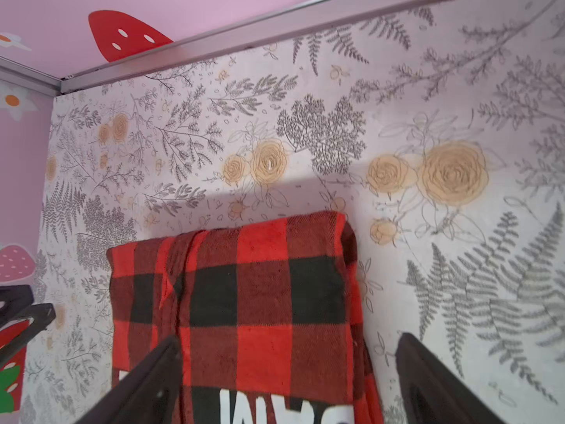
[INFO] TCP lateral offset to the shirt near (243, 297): 0.031 meters to the left
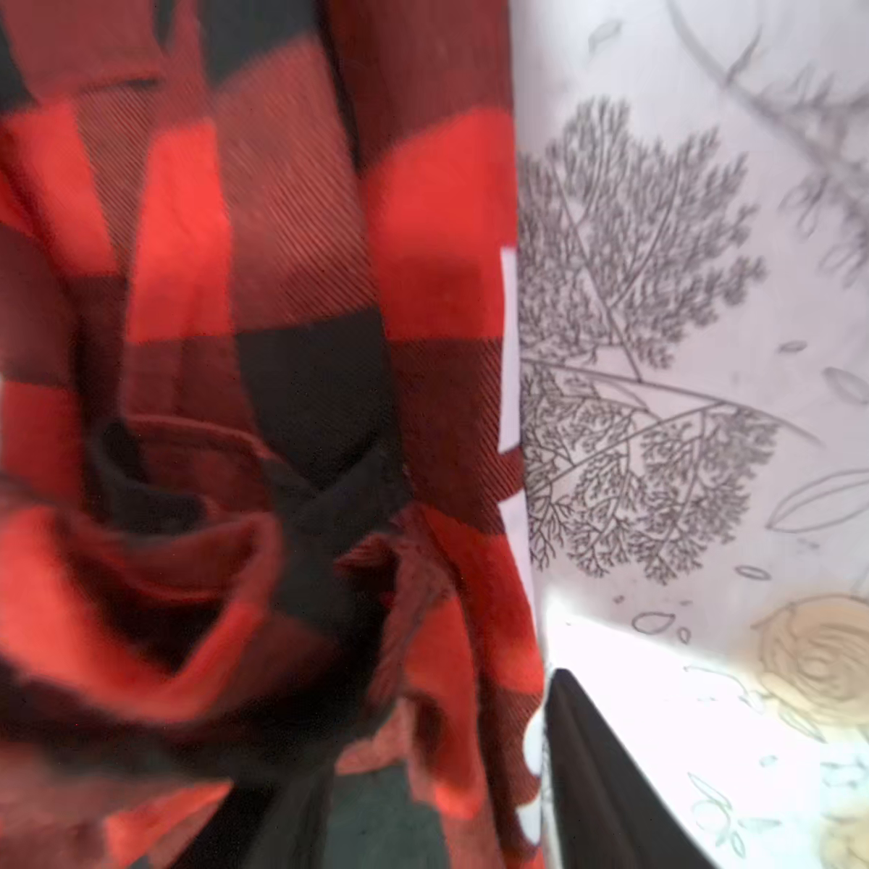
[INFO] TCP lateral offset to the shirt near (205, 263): 0.044 meters to the left
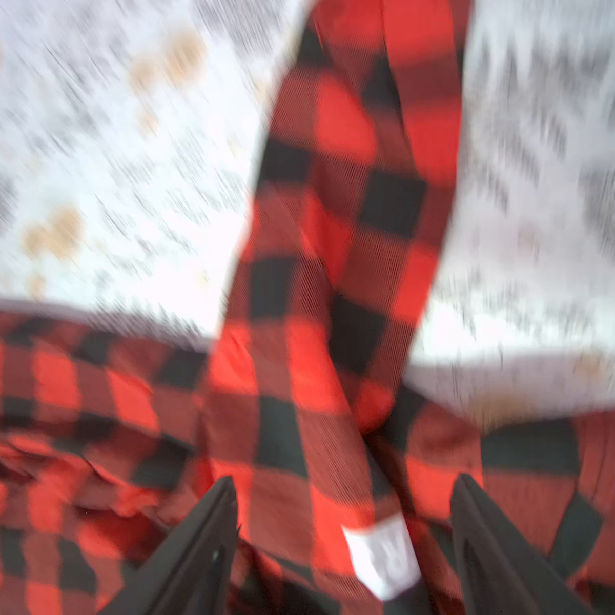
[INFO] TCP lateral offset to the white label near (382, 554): 0.020 meters to the right
